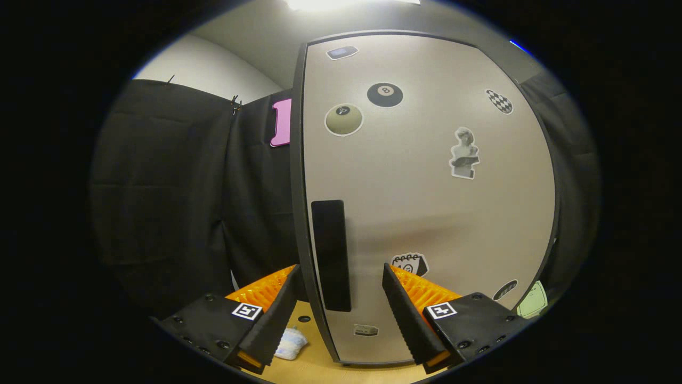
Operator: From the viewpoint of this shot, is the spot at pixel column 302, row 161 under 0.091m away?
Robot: nope
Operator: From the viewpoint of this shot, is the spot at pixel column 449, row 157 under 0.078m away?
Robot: nope
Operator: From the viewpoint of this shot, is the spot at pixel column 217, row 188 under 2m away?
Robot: yep
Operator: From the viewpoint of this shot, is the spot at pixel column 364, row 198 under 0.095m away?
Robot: nope
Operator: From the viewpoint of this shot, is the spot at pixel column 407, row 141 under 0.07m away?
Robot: nope
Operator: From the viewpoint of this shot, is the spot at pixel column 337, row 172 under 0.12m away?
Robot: nope
